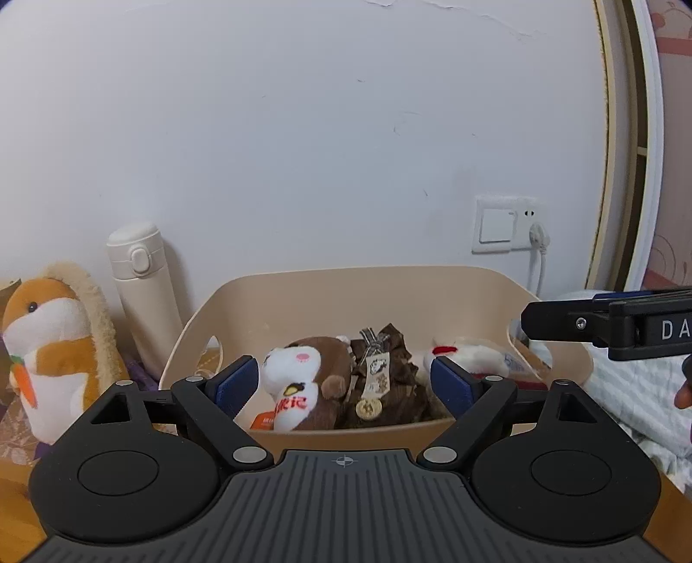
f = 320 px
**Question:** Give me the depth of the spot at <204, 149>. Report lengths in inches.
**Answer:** Roughly 12.5 in

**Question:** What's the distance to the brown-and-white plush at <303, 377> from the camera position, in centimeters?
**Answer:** Roughly 21.4 cm

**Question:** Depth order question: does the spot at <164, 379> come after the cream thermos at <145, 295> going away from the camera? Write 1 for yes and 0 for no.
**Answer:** 0

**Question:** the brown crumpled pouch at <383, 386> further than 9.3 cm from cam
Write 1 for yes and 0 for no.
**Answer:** 1

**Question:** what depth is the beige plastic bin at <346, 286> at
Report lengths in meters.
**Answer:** Roughly 0.340 m

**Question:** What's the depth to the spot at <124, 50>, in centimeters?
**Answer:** Roughly 23.2 cm

